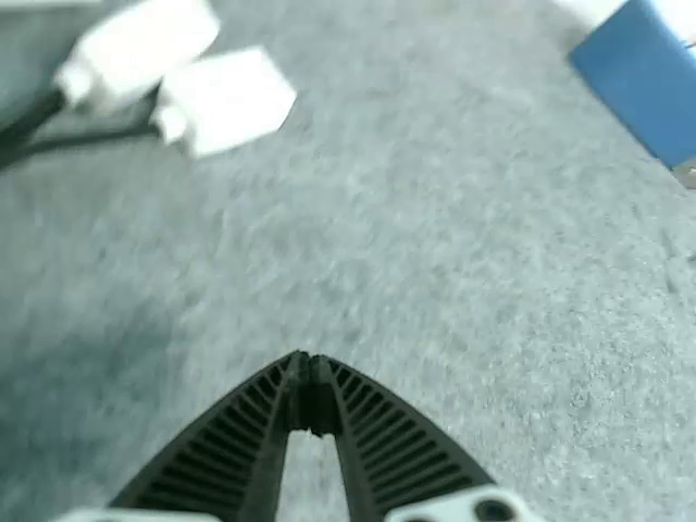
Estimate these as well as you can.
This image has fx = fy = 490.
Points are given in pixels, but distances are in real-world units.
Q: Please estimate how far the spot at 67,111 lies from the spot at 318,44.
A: 126 mm
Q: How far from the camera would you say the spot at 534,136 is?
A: 329 mm
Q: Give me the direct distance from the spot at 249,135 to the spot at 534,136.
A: 207 mm
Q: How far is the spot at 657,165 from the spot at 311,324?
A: 351 mm
